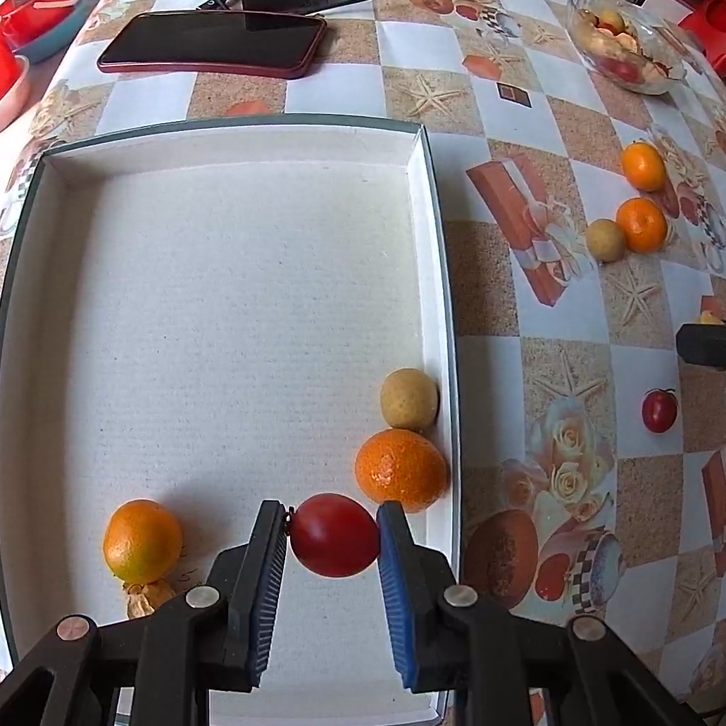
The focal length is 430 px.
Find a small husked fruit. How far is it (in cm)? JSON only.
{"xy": [146, 598], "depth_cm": 16.0}
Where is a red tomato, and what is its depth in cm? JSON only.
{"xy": [335, 537], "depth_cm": 10.7}
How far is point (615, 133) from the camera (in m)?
0.23
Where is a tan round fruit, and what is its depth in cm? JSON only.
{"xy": [410, 398], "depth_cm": 17.7}
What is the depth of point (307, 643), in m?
0.18
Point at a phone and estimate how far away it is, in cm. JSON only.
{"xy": [213, 53], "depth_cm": 21.5}
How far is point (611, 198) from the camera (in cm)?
22.4
